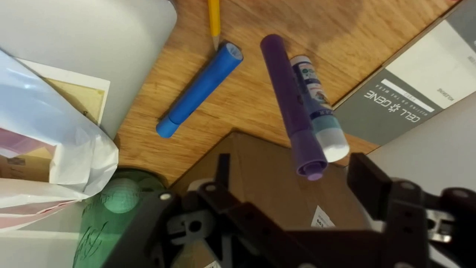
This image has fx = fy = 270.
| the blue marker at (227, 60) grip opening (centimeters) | 1.7 |
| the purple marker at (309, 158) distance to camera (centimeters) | 15.4 |
